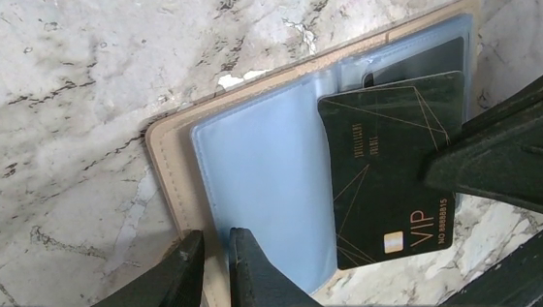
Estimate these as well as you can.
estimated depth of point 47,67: 4.3 inches
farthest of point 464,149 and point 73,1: point 464,149
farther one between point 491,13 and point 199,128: point 491,13
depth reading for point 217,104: 5.6 inches
